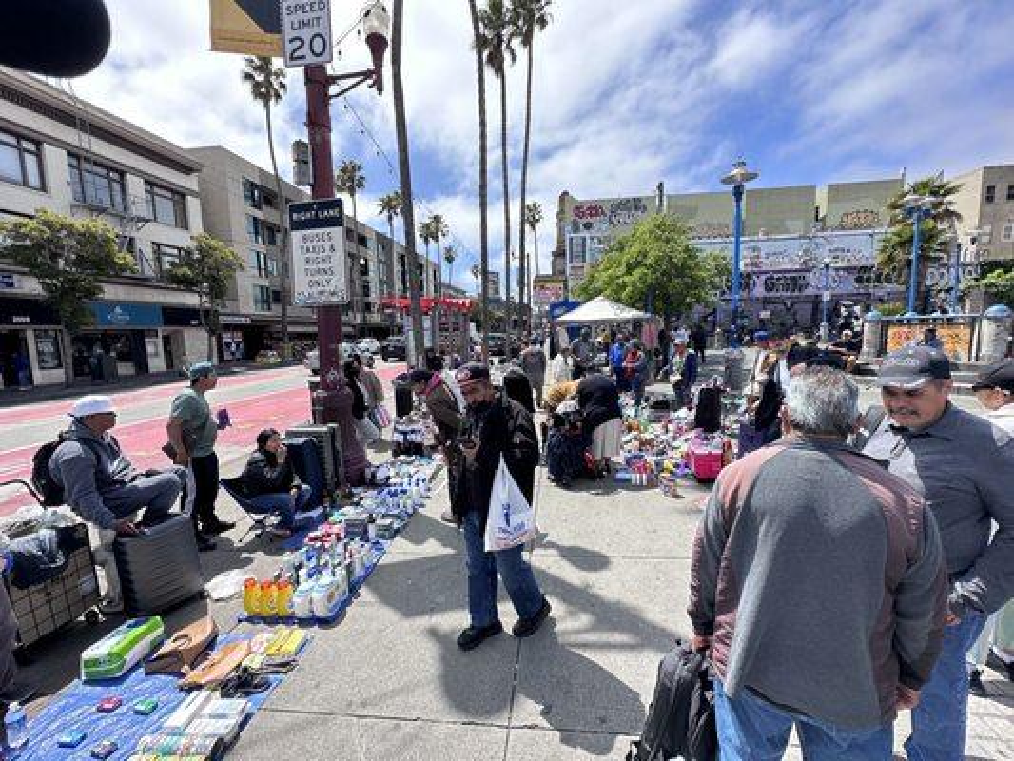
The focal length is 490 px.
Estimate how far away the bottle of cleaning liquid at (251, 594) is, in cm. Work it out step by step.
Endpoints: (251, 577), (251, 616)
Physical span ≈ 30.4 cm
Apparent span = 616 − 577 = 39 px
Distance = focal length × physical span ÷ apparent span = 490 × 30.4 ÷ 39 = 381.9 cm
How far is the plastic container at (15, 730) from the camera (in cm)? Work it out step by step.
Endpoints: (14, 702), (14, 757)
Physical span ≈ 30.6 cm
Apparent span = 757 − 702 = 55 px
Distance = focal length × physical span ÷ apparent span = 490 × 30.6 ÷ 55 = 272.6 cm
